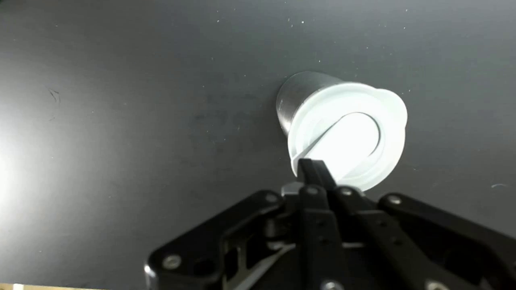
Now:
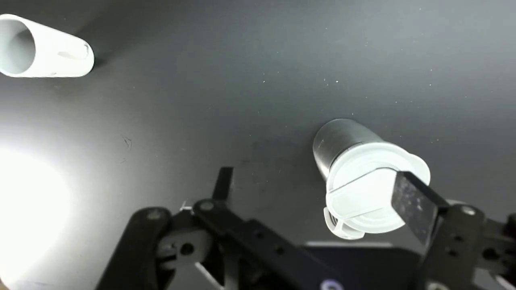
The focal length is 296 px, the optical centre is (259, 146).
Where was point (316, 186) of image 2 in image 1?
[278, 144]
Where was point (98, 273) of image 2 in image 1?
[35, 248]
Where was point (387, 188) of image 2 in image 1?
[361, 137]
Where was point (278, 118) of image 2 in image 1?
[236, 66]
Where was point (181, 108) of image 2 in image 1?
[119, 53]
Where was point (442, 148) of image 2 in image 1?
[413, 100]
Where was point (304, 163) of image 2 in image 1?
[266, 119]
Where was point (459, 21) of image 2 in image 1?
out of view
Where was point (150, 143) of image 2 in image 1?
[84, 97]
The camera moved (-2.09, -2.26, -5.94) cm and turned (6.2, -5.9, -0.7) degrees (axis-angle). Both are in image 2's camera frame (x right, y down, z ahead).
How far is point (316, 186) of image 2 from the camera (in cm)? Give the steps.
In image 1: (278, 144)
Lens distortion: small
Without the rotation = (278, 144) rotated by (-6.2, 5.9, 0.7) degrees = (309, 177)
Shift in y = 177 - 186 = -9 px, too small to triangulate
Estimated depth ≈ 52.6 cm
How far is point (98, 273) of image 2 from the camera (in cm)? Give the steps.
In image 1: (35, 248)
Lens distortion: small
Without the rotation = (35, 248) rotated by (-6.2, 5.9, 0.7) degrees = (70, 274)
Shift in x = 70 - 98 = -28 px
Pixels from centre = 70 - 259 = -189 px
Depth = (focal length · move right - pixels from centre · move ahead) / shift = (296 · (-2.09) - (-189) · (-5.94)) / (-28) = (-618.64 - 1122.66) / (-28) = -1741.3 / (-28) = 62.2 cm
